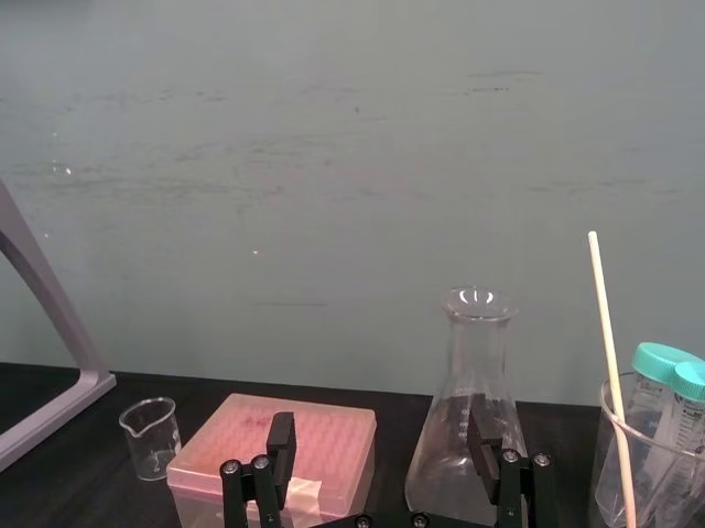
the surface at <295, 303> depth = 704 mm
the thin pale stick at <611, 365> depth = 255 mm
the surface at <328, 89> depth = 587 mm
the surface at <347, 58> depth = 571 mm
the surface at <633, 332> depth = 616 mm
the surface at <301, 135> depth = 615 mm
